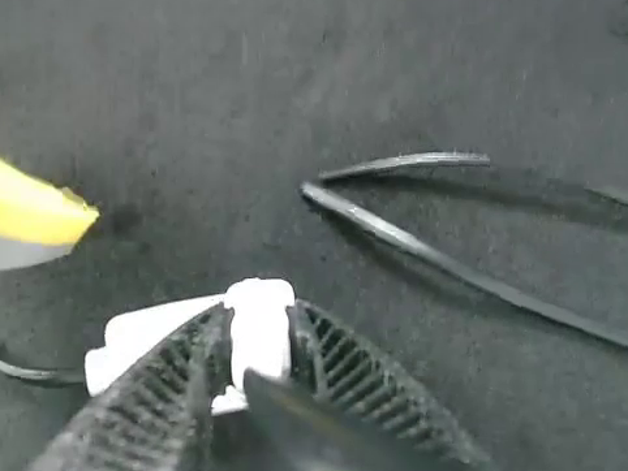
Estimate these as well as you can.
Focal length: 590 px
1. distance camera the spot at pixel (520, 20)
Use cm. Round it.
22 cm
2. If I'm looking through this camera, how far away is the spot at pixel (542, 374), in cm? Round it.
18 cm
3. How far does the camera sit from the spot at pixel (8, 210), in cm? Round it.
11 cm
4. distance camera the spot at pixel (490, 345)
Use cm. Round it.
18 cm
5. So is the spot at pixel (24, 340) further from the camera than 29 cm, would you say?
no
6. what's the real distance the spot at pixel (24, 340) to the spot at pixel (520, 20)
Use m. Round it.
0.20 m
